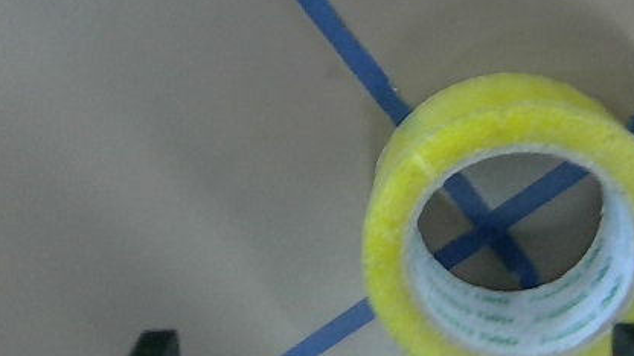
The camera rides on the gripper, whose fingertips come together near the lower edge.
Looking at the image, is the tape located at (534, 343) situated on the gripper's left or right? right
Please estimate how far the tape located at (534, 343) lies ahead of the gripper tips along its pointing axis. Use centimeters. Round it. 11
